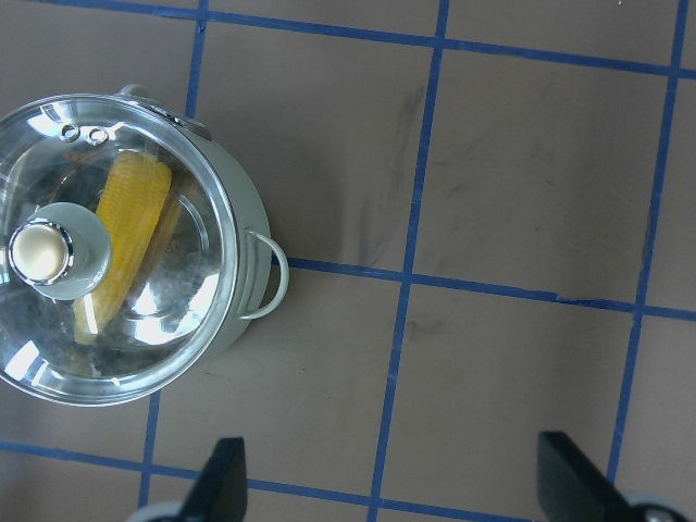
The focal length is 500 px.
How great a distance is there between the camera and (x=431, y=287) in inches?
20.21

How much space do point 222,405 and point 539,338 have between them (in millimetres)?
336

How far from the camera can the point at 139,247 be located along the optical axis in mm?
441

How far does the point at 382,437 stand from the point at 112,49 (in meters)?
0.488

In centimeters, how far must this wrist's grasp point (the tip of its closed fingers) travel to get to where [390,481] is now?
40.4

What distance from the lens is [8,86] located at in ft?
1.710

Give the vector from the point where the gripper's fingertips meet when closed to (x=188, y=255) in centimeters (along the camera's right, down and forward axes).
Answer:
(-15.7, -6.2, 28.4)

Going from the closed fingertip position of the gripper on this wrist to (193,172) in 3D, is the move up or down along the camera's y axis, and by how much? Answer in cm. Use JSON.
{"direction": "up", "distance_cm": 12.8}

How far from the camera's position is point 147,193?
17.00 inches

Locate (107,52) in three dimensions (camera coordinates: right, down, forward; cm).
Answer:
(-25.5, -21.1, 51.5)

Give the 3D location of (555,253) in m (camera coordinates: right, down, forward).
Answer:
(0.202, -0.004, 0.507)

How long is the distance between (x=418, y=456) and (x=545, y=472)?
40.8cm

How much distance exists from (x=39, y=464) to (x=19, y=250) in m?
0.330

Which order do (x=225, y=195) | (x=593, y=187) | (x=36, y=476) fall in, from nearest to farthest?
1. (x=225, y=195)
2. (x=593, y=187)
3. (x=36, y=476)

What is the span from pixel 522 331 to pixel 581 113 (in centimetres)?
22.6

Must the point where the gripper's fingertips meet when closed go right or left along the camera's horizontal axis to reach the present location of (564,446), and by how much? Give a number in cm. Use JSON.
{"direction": "right", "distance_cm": 4.5}

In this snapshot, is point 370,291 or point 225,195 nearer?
point 225,195

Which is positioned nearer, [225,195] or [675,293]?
[225,195]

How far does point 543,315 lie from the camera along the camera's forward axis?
510 millimetres

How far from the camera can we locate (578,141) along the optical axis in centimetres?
50.1

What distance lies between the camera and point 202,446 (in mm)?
530

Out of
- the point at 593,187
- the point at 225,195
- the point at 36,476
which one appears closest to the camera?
the point at 225,195

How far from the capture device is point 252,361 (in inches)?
20.63

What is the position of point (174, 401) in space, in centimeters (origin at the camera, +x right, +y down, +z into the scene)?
(-19.0, 15.2, 52.9)

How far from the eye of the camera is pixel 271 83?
51.0cm

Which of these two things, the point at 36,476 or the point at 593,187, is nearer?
the point at 593,187

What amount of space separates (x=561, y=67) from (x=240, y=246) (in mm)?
361
